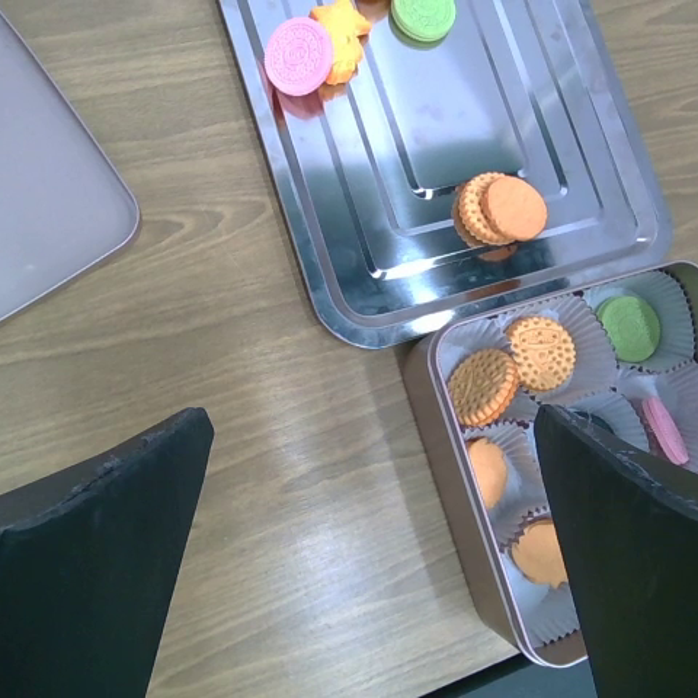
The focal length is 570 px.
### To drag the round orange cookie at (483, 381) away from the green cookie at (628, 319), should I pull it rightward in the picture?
No.

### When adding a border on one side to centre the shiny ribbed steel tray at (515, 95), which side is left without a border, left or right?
Left.

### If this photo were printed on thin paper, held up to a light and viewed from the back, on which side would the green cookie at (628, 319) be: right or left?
Left.

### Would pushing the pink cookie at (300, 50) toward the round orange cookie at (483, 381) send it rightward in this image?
Yes.

